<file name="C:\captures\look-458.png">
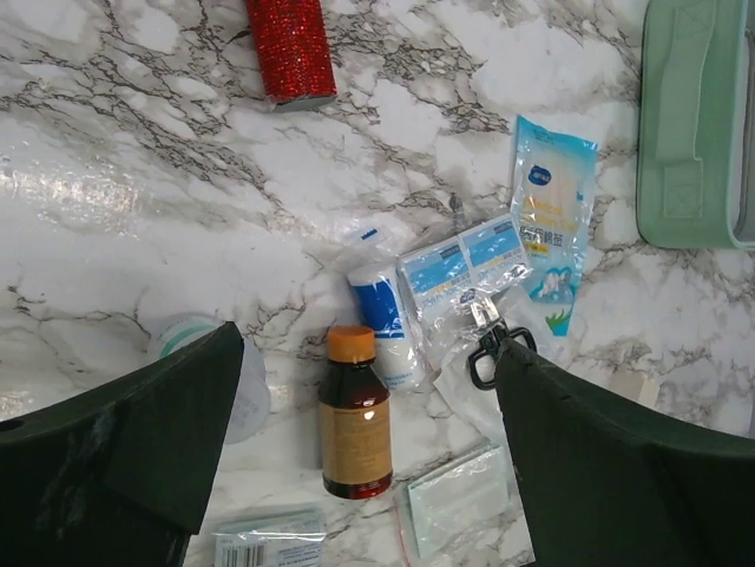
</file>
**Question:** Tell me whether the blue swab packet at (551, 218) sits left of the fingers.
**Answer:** no

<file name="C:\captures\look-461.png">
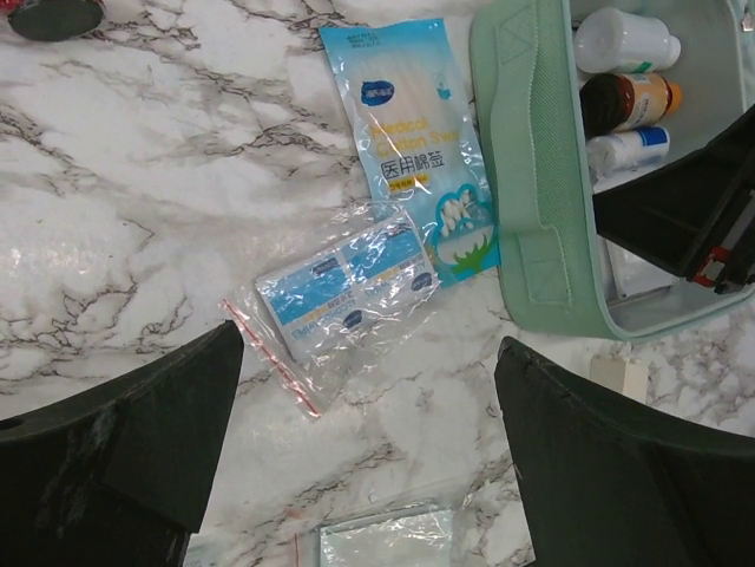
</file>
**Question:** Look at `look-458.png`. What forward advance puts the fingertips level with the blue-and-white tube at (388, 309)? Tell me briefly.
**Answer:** 3.7 in forward.

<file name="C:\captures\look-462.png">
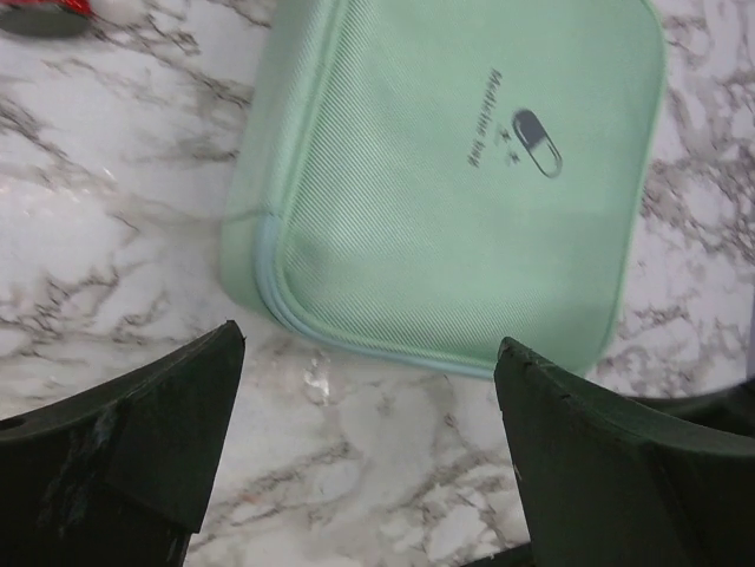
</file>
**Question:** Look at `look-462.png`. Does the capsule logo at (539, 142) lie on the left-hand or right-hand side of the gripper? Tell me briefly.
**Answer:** Easy: right.

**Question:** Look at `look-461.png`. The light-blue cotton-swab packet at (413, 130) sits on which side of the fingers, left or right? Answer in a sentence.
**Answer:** For the light-blue cotton-swab packet at (413, 130), it's right.

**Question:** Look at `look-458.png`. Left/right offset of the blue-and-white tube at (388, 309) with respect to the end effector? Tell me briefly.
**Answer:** About 0.5 in right.

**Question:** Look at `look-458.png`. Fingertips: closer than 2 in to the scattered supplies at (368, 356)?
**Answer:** no

